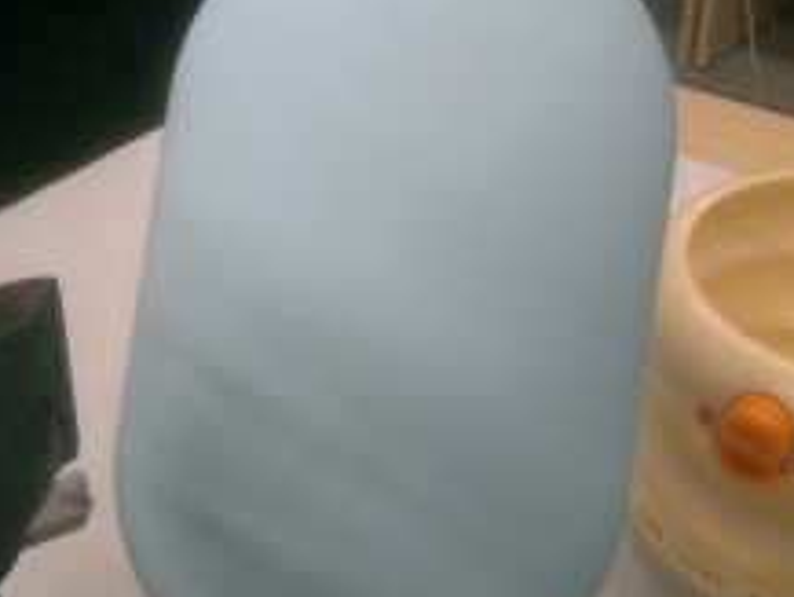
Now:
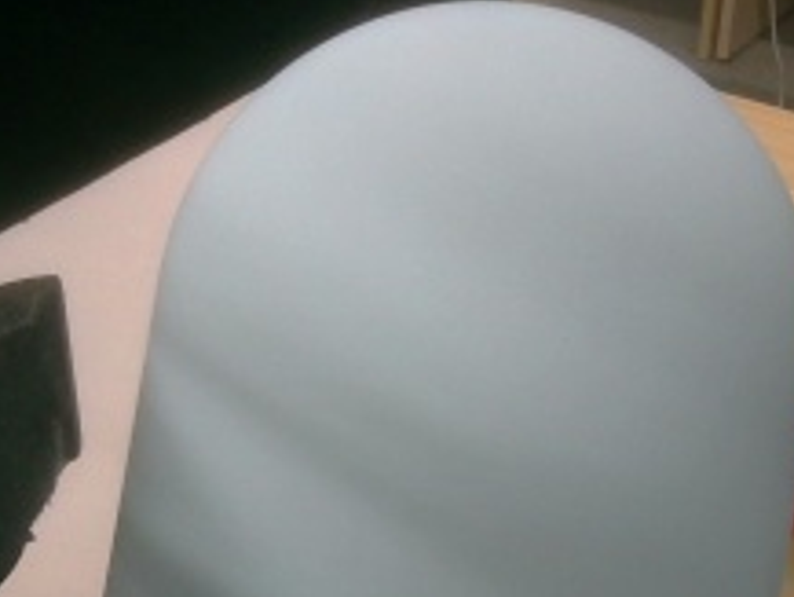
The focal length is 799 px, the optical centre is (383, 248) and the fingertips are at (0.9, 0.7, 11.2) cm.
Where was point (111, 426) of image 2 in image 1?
[103, 407]
